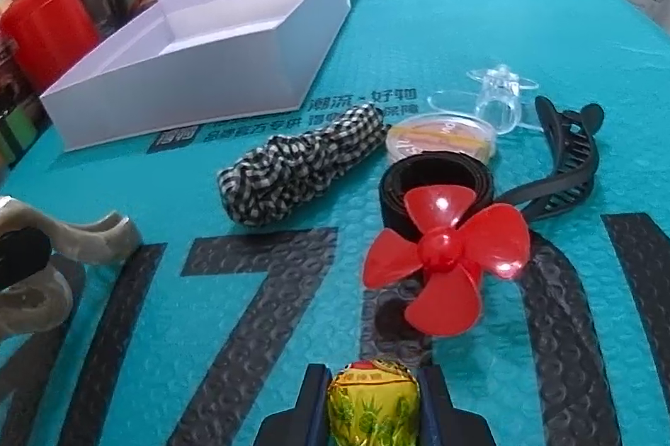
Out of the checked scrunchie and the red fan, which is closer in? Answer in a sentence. Of the checked scrunchie and the red fan, the one in front from the camera's view is the red fan.
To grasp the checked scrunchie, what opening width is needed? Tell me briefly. In reality, the checked scrunchie is 31mm wide.
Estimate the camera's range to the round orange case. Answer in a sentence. Measured from the camera, the round orange case is 200mm away.
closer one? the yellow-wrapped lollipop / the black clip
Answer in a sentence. Weighing the yellow-wrapped lollipop against the black clip for camera distance, the nearer is the yellow-wrapped lollipop.
